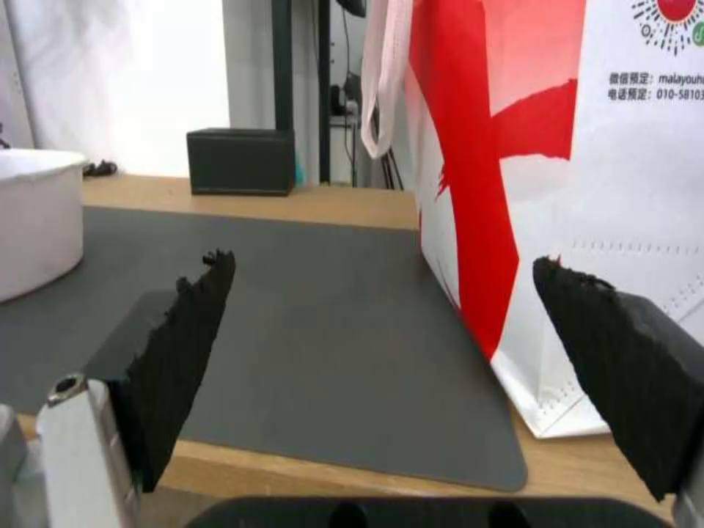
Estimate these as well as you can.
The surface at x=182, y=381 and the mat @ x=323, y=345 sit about 20.7 centimeters from each other.
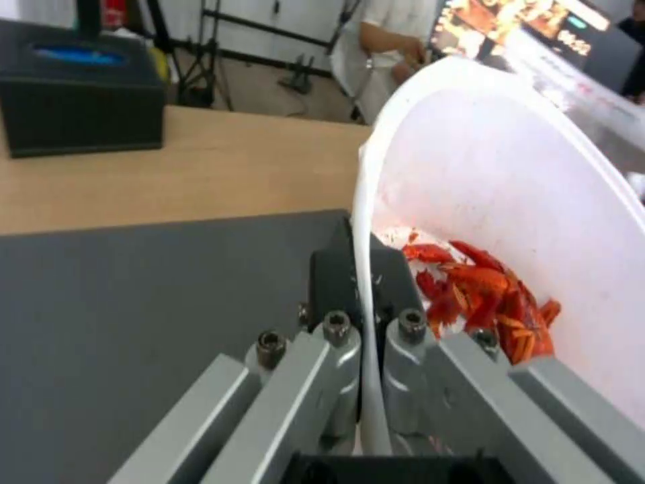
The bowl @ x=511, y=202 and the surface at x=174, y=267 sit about 39.7 centimeters from each other.
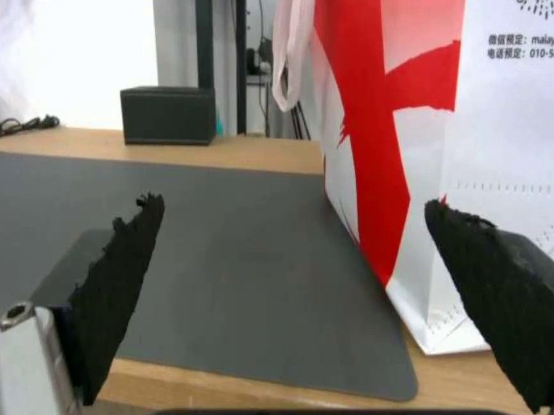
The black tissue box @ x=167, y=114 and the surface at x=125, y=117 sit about 10.0 centimeters from each other.
